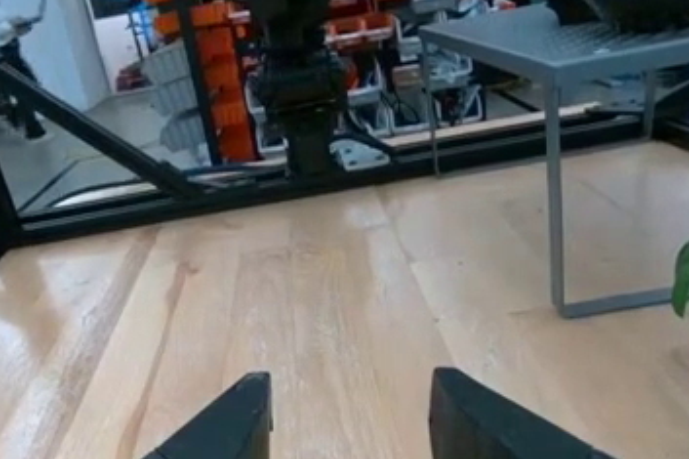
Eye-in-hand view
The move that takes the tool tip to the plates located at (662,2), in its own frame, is 20cm to the right, 8cm up and 28cm forward.
